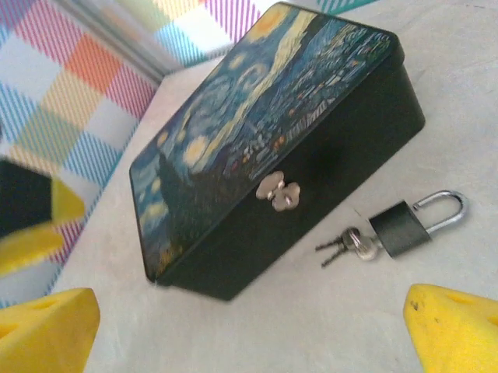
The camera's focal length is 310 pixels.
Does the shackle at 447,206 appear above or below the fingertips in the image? In the image, the shackle at 447,206 is above the fingertips.
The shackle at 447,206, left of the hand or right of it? Confirmed: right.
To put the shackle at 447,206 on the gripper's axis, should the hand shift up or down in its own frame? Move down.
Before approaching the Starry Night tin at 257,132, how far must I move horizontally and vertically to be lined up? That's 0.6cm to the right and 0.9cm up.
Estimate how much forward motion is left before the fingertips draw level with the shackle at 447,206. Still 11.1cm.
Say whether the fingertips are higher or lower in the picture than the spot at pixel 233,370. The fingertips are higher in the picture.
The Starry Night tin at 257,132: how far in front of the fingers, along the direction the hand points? Approximately 15.5cm.
